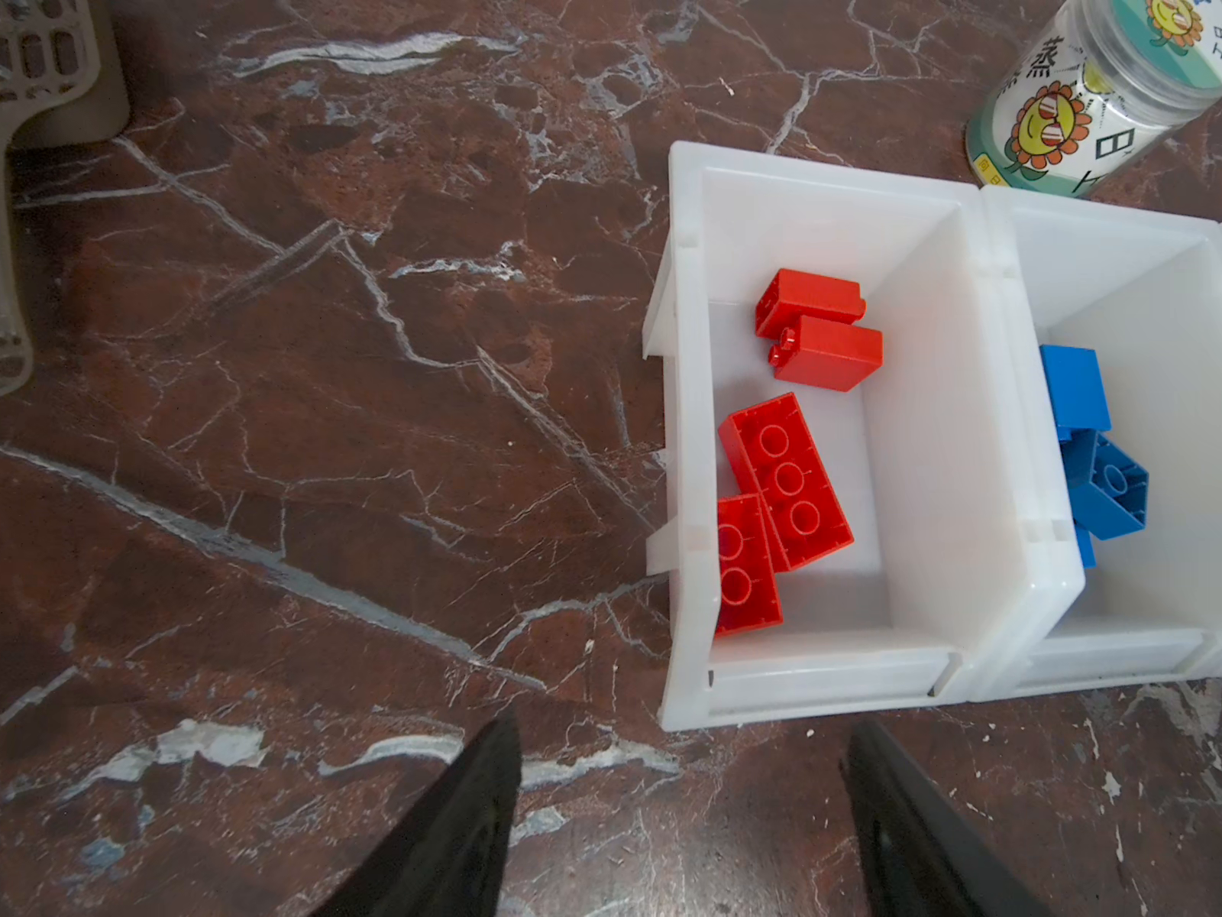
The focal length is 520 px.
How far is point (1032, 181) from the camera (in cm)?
28.8
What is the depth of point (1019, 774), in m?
0.231
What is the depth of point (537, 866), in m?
0.185
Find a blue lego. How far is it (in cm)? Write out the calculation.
Pixel: (1105, 475)
Edge pixels: (1099, 433), (1117, 536)
Size in pixels = √((1117 - 1099)² + (536 - 433)²) = 105 px
Real size ≈ 4.5 cm
Depth = focal length × real size / size in pixels = 520 × 4.5 / 105 = 22.3 cm
